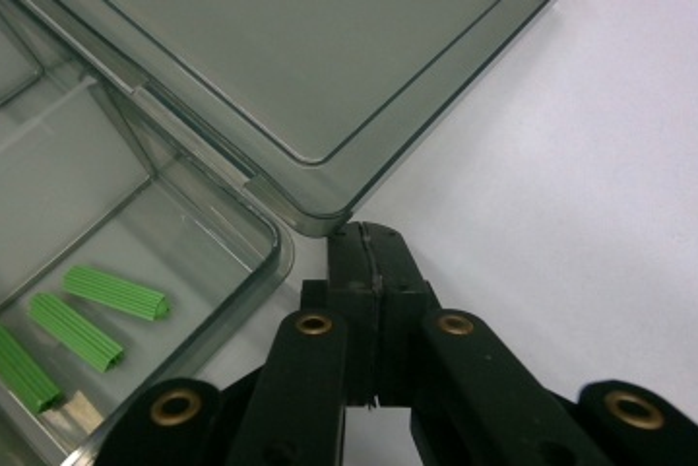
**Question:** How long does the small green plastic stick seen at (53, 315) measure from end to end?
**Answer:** Roughly 1.0 inches at its longest.

